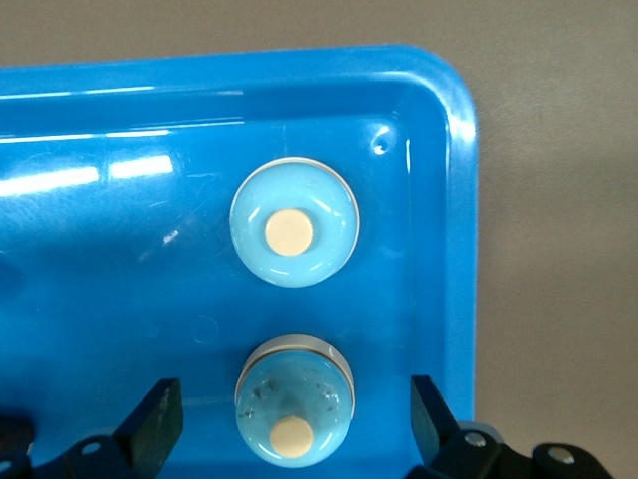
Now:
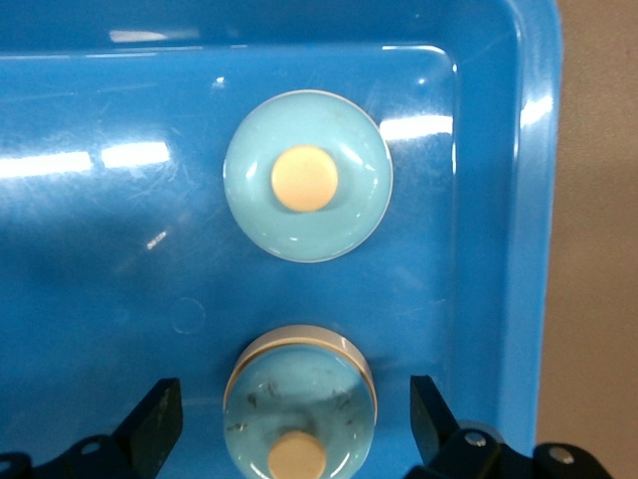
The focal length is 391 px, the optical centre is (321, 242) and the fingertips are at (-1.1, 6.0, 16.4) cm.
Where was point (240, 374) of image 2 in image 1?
[247, 374]
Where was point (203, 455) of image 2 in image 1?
[221, 438]
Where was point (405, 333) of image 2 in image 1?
[374, 338]
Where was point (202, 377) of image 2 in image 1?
[218, 376]
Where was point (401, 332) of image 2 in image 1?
[371, 337]
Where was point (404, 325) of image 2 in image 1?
[373, 331]
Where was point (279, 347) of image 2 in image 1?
[276, 352]
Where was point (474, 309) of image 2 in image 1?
[424, 319]
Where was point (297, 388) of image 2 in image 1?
[290, 383]
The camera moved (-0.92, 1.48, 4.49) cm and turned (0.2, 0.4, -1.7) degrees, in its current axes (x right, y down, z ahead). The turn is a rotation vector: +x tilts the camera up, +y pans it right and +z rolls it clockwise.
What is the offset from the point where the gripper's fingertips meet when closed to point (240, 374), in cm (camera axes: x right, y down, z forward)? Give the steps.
Match in image 1: (247, 374)
Lens distortion: small
Without the rotation = (247, 374) rotated by (-0.2, -0.4, 1.7) degrees = (240, 373)
Shift in y = 373 - 374 = -1 px, too small to triangulate
Depth ≈ 14.8 cm
Right of the camera = (x - centre x) × depth / focal length = (240 - 321) × 14.8 / 391 = -3.1 cm
Down from the camera = (y - centre y) × depth / focal length = (374 - 242) × 14.8 / 391 = 5.0 cm
From the fingertips = (right, down, depth) - fingertips = (-3.1, 5.0, 14.8) - (-1.1, 6.0, 16.4) = (-2.0, -1.0, -1.6) cm
Would the fingertips close on that exact spot? maybe
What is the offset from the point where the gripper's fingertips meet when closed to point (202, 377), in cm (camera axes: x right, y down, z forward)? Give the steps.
Match in image 1: (218, 376)
Lens distortion: small
Without the rotation = (218, 376) rotated by (-0.2, -0.4, 1.7) degrees = (211, 375)
Shift in x = 211 - 202 = 9 px, too small to triangulate
Depth ≈ 17.1 cm
Right of the camera = (x - centre x) × depth / focal length = (202 - 321) × 17.1 / 391 = -5.2 cm
Down from the camera = (y - centre y) × depth / focal length = (377 - 242) × 17.1 / 391 = 5.9 cm
From the fingertips = (right, down, depth) - fingertips = (-5.2, 5.9, 17.1) - (-1.1, 6.0, 16.4) = (-4.1, -0.1, 0.7) cm
Would the fingertips close on that exact spot? maybe
